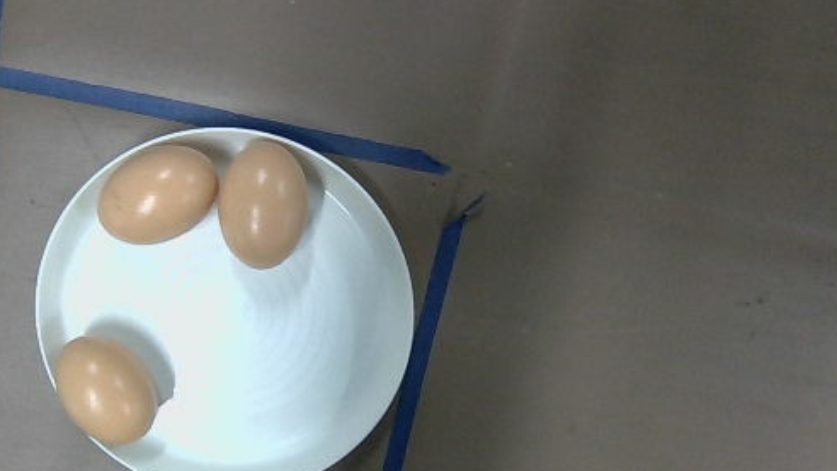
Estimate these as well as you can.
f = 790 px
Would a ruler show the brown egg seen at <101, 381> as wider than 10 centimeters? True or false?
false

Find the real distance, not the image one, between the brown egg seen at <101, 381> and the plate seen at <276, 364>. [cm]
8.7 centimeters

